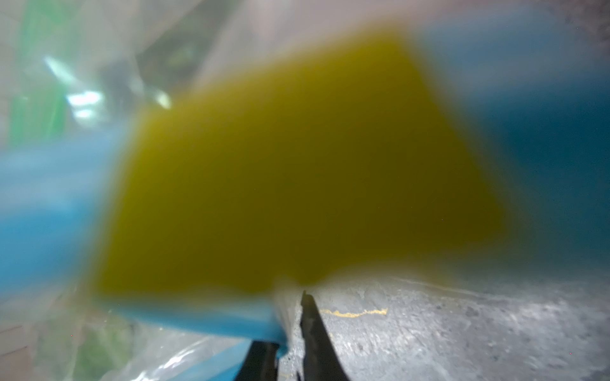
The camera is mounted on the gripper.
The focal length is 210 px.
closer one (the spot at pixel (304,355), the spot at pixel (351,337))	spot at pixel (304,355)
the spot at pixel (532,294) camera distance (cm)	10.3
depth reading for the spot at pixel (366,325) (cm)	13.2
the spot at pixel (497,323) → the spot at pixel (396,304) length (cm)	4.6
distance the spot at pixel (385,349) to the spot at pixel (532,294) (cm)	7.7
